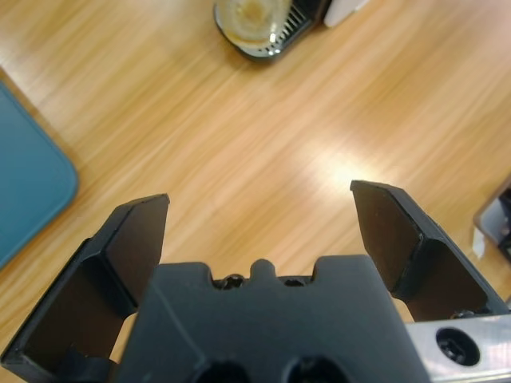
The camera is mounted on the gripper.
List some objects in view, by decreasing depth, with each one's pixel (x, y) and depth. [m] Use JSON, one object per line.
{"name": "blue tray", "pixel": [37, 180], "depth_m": 0.243}
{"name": "black coffee machine", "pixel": [304, 15], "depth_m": 0.236}
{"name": "clear glass cup", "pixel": [253, 24], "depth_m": 0.201}

